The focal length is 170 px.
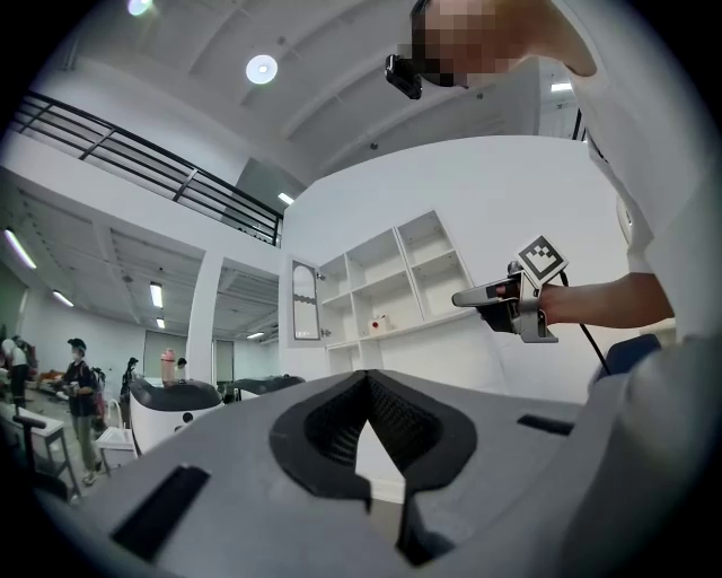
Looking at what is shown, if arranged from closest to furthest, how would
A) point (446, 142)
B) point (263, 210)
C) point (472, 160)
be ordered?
point (472, 160) → point (446, 142) → point (263, 210)

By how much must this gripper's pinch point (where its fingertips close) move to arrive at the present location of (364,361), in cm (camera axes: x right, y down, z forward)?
(0.7, 38.9, 85.5)

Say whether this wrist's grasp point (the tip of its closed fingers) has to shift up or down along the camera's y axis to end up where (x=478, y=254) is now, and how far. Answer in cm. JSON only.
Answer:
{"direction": "up", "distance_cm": 26.4}

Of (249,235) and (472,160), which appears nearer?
(472,160)

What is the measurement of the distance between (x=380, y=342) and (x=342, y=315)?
40.6cm

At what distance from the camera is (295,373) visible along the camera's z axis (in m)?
1.60

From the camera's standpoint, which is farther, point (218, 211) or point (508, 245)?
point (218, 211)

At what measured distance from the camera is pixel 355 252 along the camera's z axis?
4.068 ft

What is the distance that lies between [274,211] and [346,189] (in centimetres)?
156.6

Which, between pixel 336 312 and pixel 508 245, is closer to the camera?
pixel 508 245

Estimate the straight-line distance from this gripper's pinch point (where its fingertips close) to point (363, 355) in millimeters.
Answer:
940

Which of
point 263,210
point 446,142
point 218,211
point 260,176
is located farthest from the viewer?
point 260,176

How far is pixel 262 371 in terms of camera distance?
6.40 m

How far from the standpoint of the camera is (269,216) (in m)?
2.68

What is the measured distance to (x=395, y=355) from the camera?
1.10 m

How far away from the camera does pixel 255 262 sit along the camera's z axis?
6.432 ft

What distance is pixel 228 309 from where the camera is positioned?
345.2 cm

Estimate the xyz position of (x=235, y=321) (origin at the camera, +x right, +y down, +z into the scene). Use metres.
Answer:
(-3.708, 0.981, 4.246)

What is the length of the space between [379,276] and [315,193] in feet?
5.88

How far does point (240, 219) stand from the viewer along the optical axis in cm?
216.6

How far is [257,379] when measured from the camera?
1.08m

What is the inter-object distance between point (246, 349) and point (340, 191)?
7.44 metres

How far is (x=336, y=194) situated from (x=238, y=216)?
5.147 feet

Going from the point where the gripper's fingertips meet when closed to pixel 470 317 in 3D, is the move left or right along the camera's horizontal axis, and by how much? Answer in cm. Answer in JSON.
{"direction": "right", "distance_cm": 63.7}

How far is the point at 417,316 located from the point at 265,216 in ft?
9.17

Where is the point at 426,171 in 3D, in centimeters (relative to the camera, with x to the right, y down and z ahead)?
(58.4, -105.7, 131.1)

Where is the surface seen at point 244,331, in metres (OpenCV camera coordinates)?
(-4.091, 1.518, 5.113)
